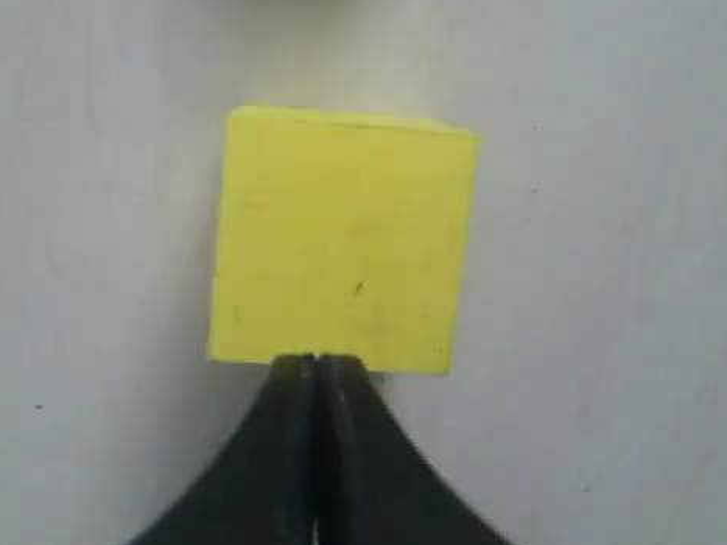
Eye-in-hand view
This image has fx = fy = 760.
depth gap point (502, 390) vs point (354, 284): 76 millimeters.
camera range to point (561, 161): 242 millimeters.
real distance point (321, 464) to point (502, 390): 165 millimeters.
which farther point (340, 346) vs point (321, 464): Point (340, 346).
